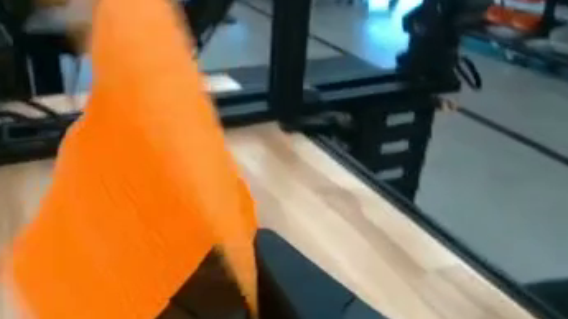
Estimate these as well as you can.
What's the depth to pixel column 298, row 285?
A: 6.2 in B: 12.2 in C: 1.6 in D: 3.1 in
D
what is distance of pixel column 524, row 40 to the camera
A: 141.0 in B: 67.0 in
A
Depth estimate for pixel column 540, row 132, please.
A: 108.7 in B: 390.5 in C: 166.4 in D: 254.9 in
A
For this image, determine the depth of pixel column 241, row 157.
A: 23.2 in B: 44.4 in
A
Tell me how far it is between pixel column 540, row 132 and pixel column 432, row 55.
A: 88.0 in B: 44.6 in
A
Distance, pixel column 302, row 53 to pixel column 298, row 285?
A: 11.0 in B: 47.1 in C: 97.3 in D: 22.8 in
D
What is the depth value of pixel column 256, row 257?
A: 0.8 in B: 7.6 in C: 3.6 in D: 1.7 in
C
